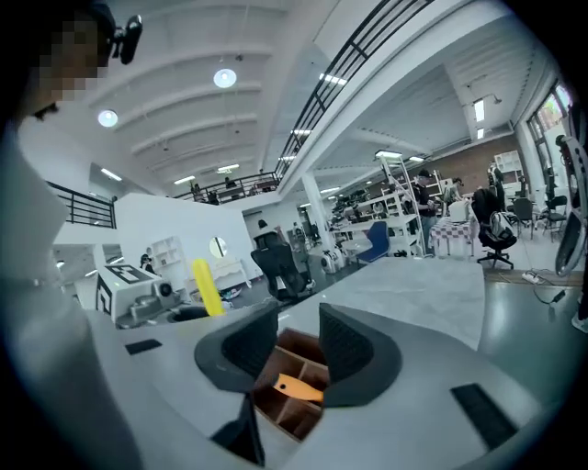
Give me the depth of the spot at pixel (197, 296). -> Looks like 303.6 cm.
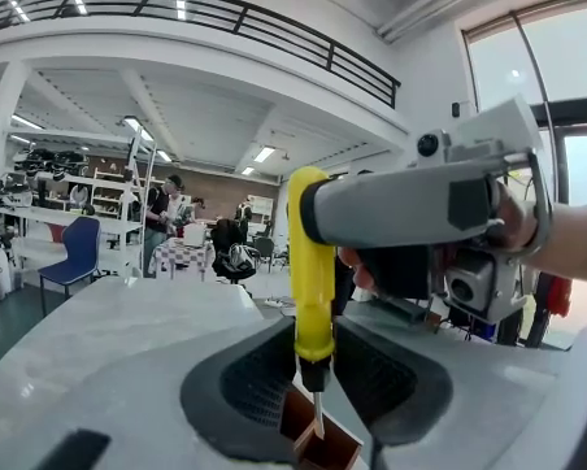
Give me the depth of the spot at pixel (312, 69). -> Looks like 185.2 cm.
